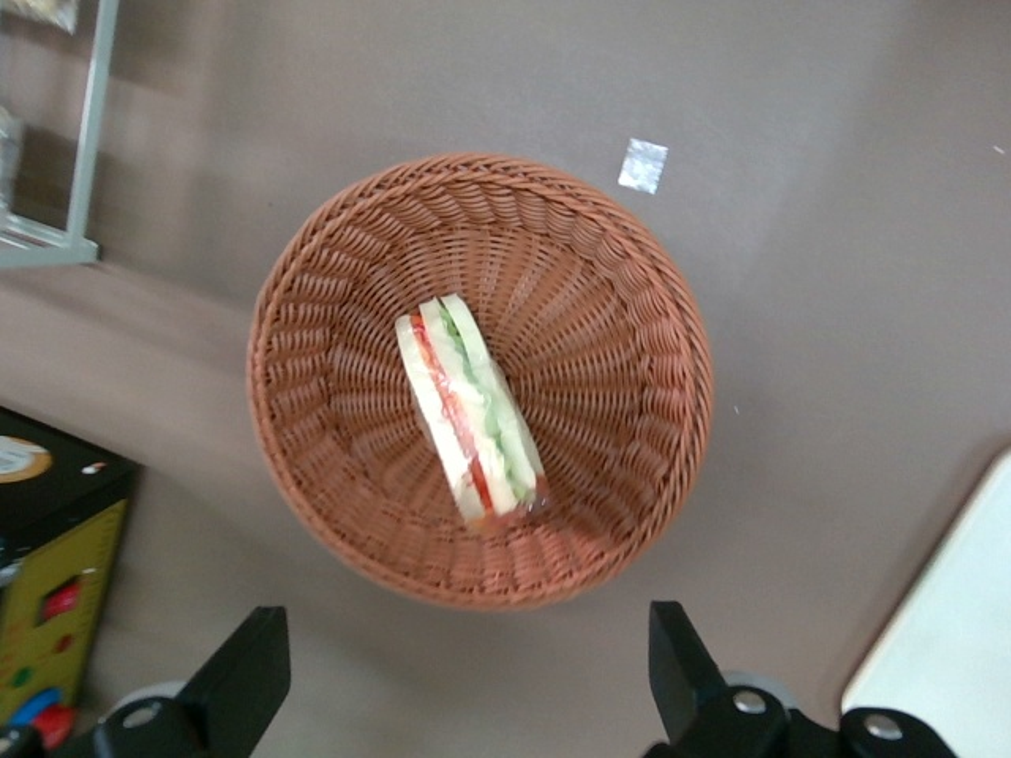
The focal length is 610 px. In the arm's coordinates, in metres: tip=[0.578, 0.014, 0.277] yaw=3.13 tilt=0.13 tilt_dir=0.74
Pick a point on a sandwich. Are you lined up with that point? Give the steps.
Sandwich: pixel (469, 414)
Going straight down, the gripper lands at: (526, 366)
Offset right in the picture ~ -0.027 m
Offset up in the picture ~ -0.011 m
Picture right, in the arm's axes = (cos(yaw), sin(yaw)) = (cos(3.13), sin(3.13)) = (-1.000, 0.012)
Picture up, in the arm's axes = (-sin(yaw), cos(yaw)) = (-0.012, -1.000)
Move = offset right * picture right + offset up * picture up = -0.027 * (-1.000, 0.012) + (-0.011) * (-0.012, -1.000) = (0.027, 0.011) m
Target = tip + move = (0.578, 0.014) + (0.027, 0.011) = (0.605, 0.025) m
Length of the move = sqrt(0.027**2 + 0.011**2) = 0.029 m
Lined up (within 0.02 m)? 0.029 >= 0.02, so no
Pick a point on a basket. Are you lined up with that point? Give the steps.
Basket: pixel (632, 316)
Going straight down, the gripper lands at: (526, 366)
Offset right in the picture ~ 0.071 m
Offset up in the picture ~ 0.035 m
Picture right, in the arm's axes = (cos(yaw), sin(yaw)) = (cos(3.13), sin(3.13)) = (-1.000, 0.012)
Picture up, in the arm's axes = (-sin(yaw), cos(yaw)) = (-0.012, -1.000)
Move = offset right * picture right + offset up * picture up = 0.071 * (-1.000, 0.012) + 0.035 * (-0.012, -1.000) = (-0.071, -0.034) m
Target = tip + move = (0.578, 0.014) + (-0.071, -0.034) = (0.507, -0.020) m
Length of the move = sqrt((-0.071)**2 + (-0.034)**2) = 0.079 m
Lined up (within 0.02 m)? 0.079 >= 0.02, so no
